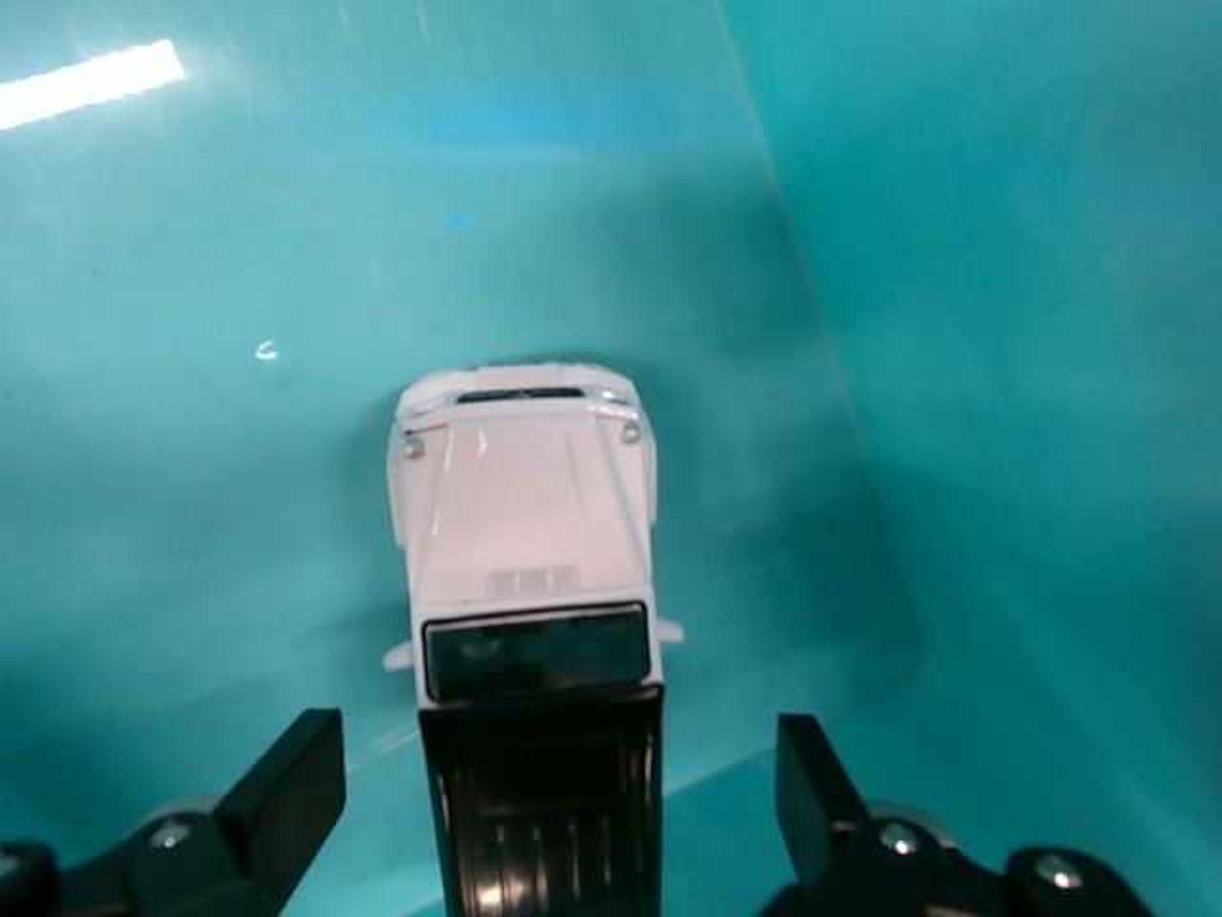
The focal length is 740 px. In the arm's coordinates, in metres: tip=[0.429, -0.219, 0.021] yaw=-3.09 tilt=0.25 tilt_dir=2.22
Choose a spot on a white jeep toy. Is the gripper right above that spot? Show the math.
White jeep toy: at (527, 556)
Going straight down, the gripper lands at: (566, 730)
Error right in the image ≈ -0.007 m
Error up in the image ≈ 0.047 m
Image right, in the arm's axes = (cos(yaw), sin(yaw)) = (cos(-3.09), sin(-3.09)) = (-0.999, -0.052)
Image up, in the arm's axes = (-sin(yaw), cos(yaw)) = (0.052, -0.999)
Move = error right · image right + error up · image up = -0.007 · (-0.999, -0.052) + 0.047 · (0.052, -0.999) = (0.009, -0.047) m
New position = tip + move = (0.429, -0.219) + (0.009, -0.047) = (0.438, -0.266) m
Length of the move = √(0.009² + (-0.047)²) = 0.048 m
Lined up (within 0.02 m)? 0.048 ≥ 0.02, so no
